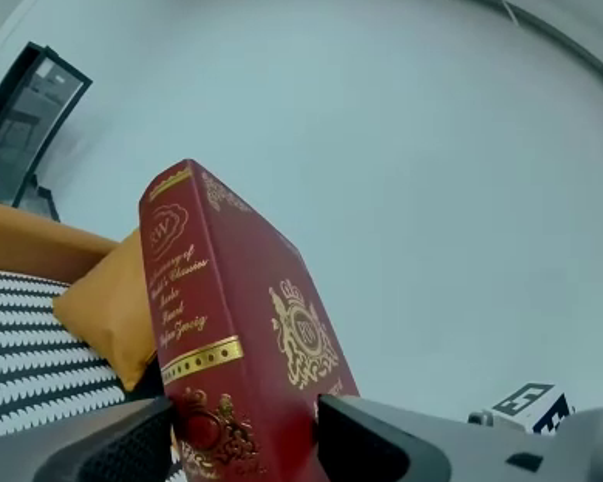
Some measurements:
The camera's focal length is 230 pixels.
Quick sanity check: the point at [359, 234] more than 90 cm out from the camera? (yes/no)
No
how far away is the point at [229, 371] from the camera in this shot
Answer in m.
Estimated at 0.086 m.
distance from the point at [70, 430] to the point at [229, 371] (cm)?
Roughly 6.7 cm.
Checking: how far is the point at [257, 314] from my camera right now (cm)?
Estimated at 10.9 cm.
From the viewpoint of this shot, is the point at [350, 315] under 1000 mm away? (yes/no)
Yes
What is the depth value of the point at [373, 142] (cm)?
The camera is 77.9 cm from the point at [373, 142].
